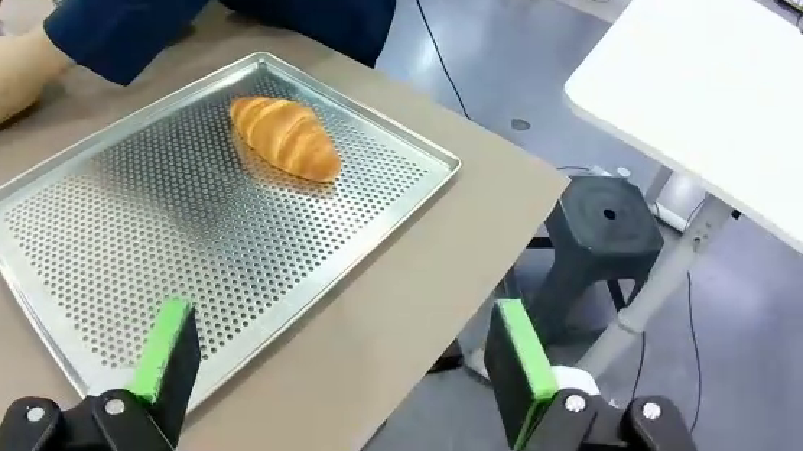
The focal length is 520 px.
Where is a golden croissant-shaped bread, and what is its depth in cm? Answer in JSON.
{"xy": [285, 130], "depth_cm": 49.1}
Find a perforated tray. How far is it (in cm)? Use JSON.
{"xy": [159, 208], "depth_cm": 46.2}
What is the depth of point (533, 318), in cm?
126.5
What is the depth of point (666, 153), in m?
0.587
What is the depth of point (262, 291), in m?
0.408
